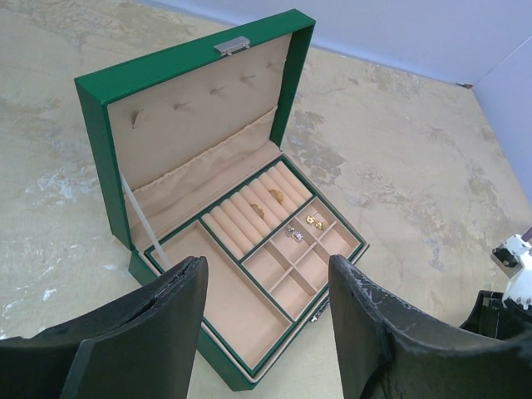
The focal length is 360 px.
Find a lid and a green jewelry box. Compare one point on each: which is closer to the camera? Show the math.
Lid: at (169, 101), depth ~ 27.7 cm
Green jewelry box: at (210, 197), depth ~ 39.6 cm
Comparison: 27.7 < 39.6
Closer: lid
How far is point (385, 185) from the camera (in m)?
0.613
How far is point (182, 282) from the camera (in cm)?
10.9
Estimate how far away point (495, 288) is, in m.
0.611
